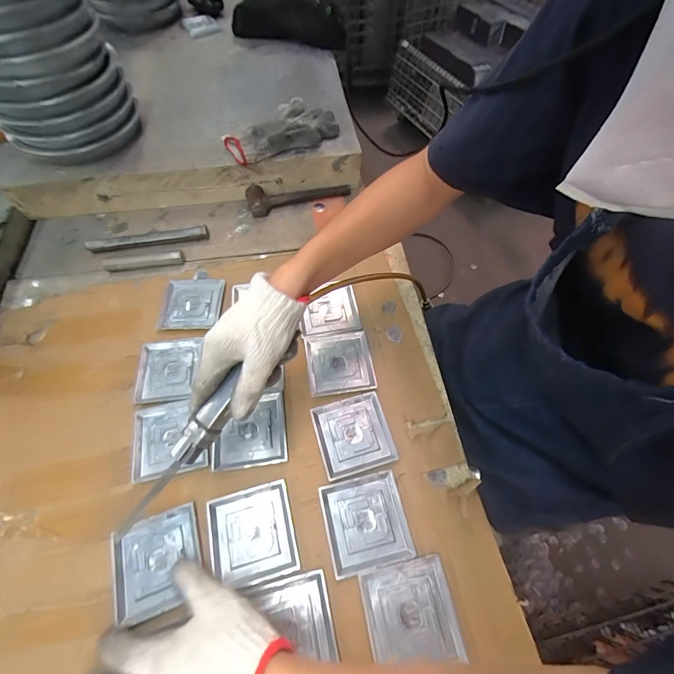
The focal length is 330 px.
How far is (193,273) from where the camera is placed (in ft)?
1.818

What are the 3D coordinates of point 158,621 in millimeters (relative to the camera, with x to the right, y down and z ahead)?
(-179, 284, 334)

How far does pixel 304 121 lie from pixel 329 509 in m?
0.606

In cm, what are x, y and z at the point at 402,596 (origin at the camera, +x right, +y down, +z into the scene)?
(6.8, 26.9, 34.7)

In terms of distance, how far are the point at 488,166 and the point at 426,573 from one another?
421mm

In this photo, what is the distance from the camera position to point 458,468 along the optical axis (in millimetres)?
409

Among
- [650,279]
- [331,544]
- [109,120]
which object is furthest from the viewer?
[109,120]

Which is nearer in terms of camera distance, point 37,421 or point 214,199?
point 37,421

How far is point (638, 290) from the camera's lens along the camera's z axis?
0.785 ft

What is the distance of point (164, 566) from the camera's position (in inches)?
14.14

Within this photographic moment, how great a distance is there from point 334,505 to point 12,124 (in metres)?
0.754

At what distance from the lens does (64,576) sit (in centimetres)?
35.7

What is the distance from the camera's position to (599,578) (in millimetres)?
923

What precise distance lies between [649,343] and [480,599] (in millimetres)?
300

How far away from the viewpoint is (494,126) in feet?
0.985

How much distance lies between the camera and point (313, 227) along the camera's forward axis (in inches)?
23.95

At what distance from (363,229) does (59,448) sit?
0.458m

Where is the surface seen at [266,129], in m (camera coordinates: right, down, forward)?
(-0.128, -0.377, 0.608)

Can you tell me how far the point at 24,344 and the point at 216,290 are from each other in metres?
0.282

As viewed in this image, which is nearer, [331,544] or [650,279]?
[650,279]

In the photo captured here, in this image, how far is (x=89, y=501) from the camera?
392 mm

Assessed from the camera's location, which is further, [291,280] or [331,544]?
[331,544]

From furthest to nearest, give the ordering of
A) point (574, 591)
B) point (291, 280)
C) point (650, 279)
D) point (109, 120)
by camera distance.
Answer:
point (574, 591), point (109, 120), point (291, 280), point (650, 279)
